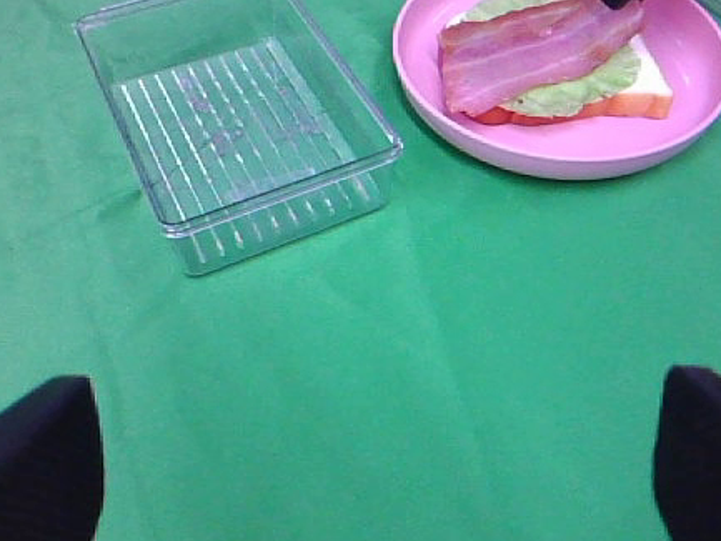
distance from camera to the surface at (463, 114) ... 50.1 centimeters
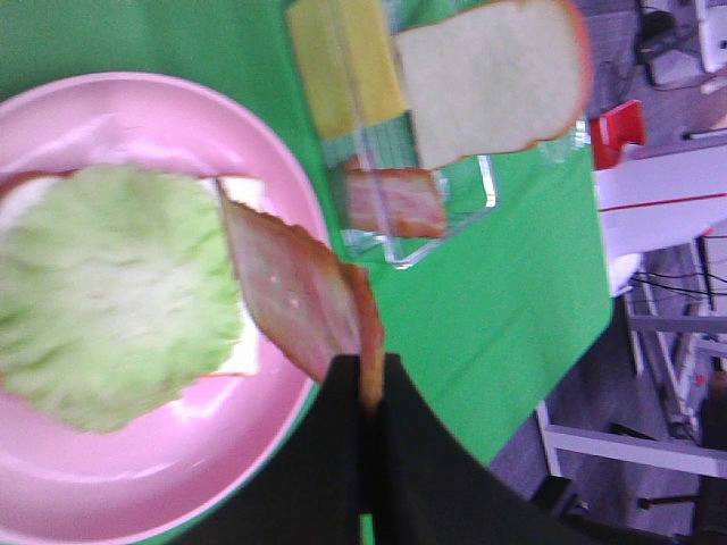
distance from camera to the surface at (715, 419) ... 325.7 centimeters
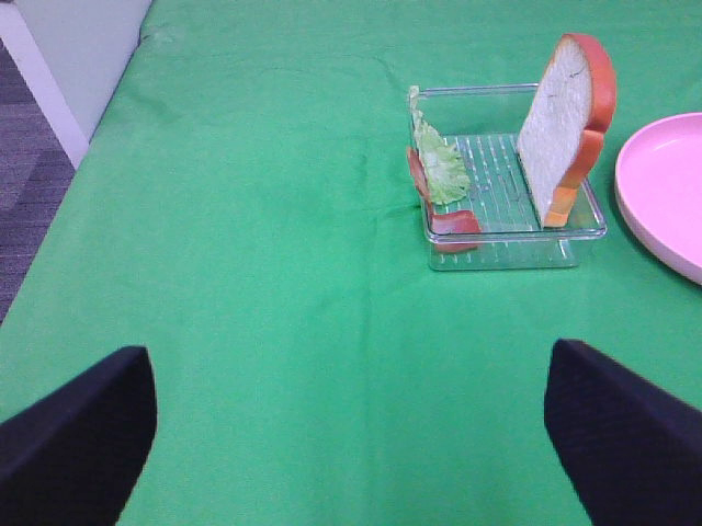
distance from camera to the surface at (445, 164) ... 51.5 centimeters
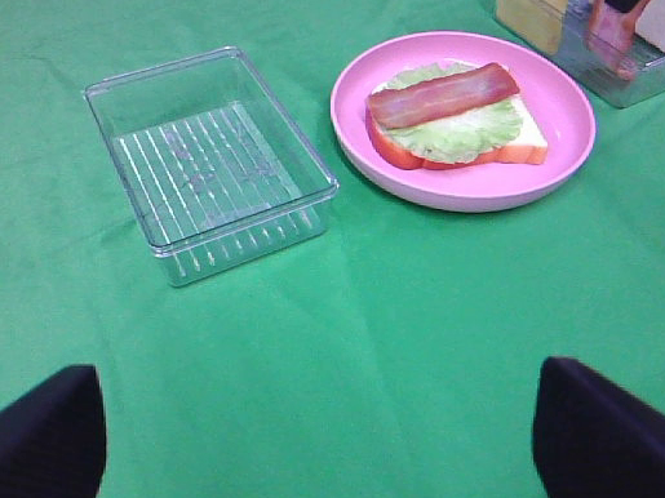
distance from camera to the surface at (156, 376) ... 39.4 centimeters
